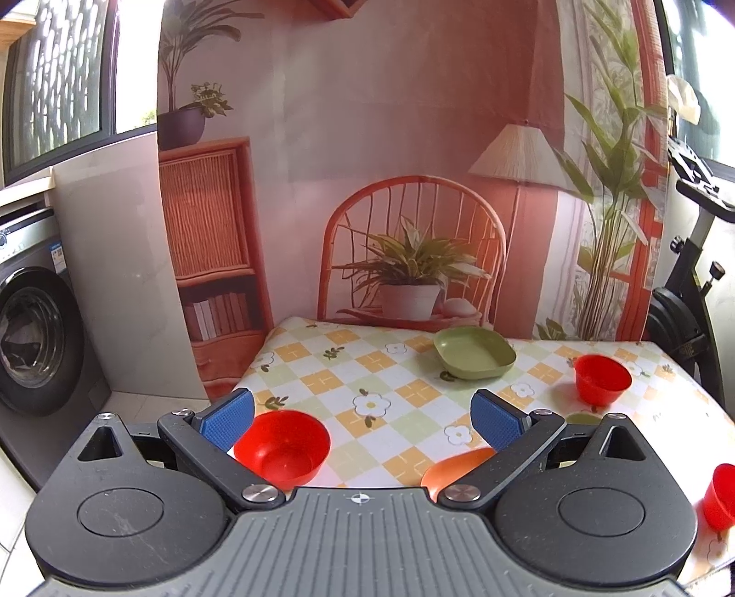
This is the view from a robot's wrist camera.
> From the camera, how far is the spot at (206, 208), in cm? Format: JSON
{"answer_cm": 65.0}
> How far into the scene is the spot at (172, 285), counting from the camera, in cm? Format: JSON
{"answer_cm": 102.1}
> Looking at this photo, what's the depth of the spot at (223, 462), in cm? Format: JSON
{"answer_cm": 7.0}
